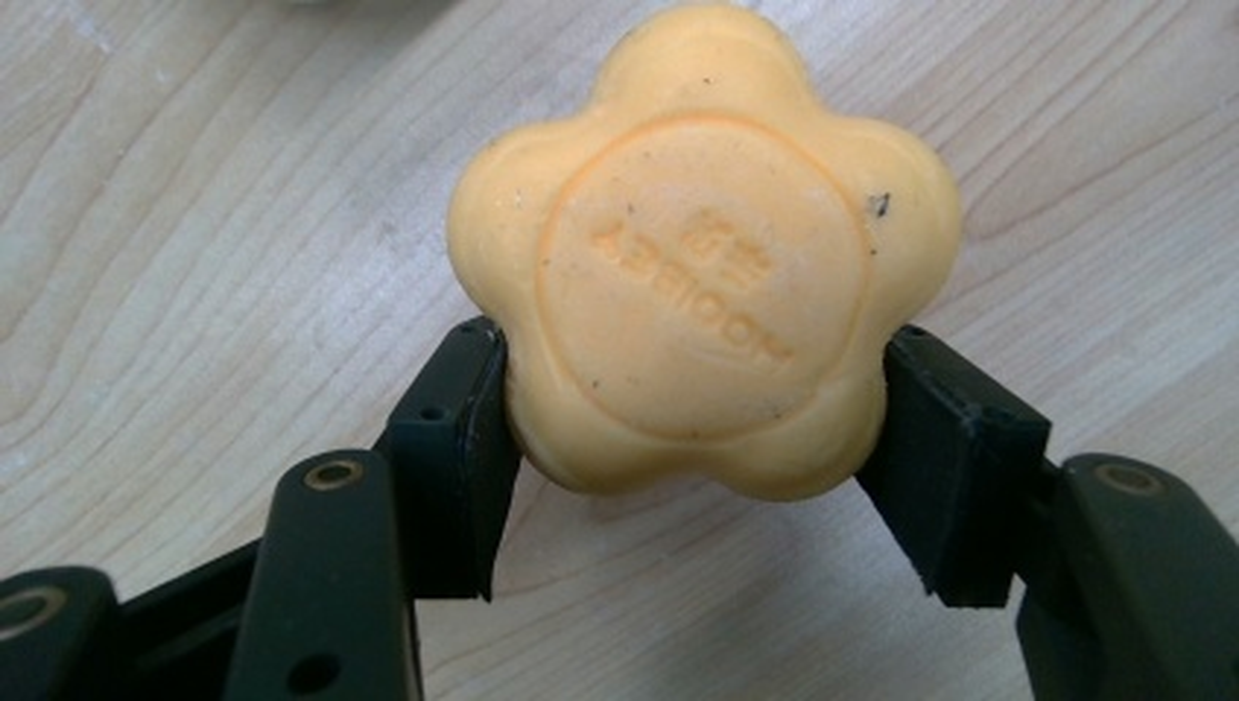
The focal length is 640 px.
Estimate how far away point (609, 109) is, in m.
0.070
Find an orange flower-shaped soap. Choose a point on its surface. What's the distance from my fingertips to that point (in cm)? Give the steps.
Where the fingertips would meet: at (676, 362), depth: about 11.2 cm
Orange flower-shaped soap: at (702, 264), depth: about 6.6 cm
Forward = object depth - fingertip depth = 6.6 - 11.2 = -4.6 cm
Right of the fingertips: about -0.1 cm
Down from the fingertips: about -1.1 cm
Straight-line distance = sqrt(forward^2 + right^2 + down^2) = sqrt((-4.6)^2 + (-0.1)^2 + (-1.1)^2) = 4.7 cm
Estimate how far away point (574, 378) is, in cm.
6.9
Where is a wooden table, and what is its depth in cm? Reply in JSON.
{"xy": [188, 220], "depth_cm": 12.9}
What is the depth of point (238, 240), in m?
0.129
